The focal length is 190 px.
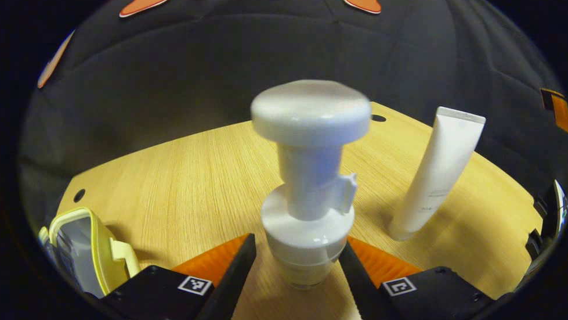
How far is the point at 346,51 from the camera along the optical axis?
1.356ft

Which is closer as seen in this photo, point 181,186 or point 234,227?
point 234,227

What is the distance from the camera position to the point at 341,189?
7.8 centimetres

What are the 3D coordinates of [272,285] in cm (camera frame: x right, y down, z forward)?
(-1.4, 13.7, 14.1)

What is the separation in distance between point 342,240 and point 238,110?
1.473 feet

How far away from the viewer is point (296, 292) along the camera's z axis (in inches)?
5.23

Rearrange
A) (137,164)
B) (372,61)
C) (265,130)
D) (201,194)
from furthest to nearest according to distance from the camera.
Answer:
(372,61) > (137,164) > (201,194) > (265,130)

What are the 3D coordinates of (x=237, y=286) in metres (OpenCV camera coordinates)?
(-0.030, 0.088, 0.086)

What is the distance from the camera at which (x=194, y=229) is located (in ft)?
0.671

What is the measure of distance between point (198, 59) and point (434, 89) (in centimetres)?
72.6

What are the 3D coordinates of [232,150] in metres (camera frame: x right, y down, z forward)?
(-0.105, -0.023, 0.364)

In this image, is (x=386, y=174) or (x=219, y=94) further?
(x=219, y=94)

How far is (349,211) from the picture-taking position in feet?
0.281

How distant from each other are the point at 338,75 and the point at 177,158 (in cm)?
49.6

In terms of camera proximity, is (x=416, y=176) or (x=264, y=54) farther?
(x=264, y=54)

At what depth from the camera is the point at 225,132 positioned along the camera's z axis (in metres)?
0.437

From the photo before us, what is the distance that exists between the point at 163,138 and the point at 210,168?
225mm

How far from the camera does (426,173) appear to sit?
113mm

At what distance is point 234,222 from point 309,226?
0.161m

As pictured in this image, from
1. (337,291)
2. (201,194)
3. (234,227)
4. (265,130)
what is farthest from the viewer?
(201,194)

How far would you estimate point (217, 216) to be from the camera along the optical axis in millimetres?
222

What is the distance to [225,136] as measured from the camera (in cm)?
42.2

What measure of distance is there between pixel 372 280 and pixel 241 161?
29.3cm
